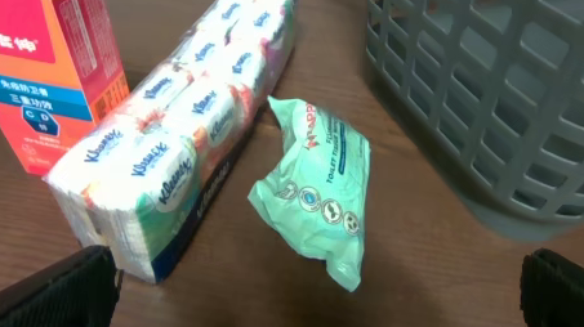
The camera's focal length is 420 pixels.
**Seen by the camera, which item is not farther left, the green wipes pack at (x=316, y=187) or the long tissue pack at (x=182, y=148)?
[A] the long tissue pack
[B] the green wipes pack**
[B]

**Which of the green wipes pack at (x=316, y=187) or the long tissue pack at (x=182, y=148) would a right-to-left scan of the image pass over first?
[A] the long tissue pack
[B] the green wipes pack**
[B]

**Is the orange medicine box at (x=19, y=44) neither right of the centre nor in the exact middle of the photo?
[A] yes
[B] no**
[A]

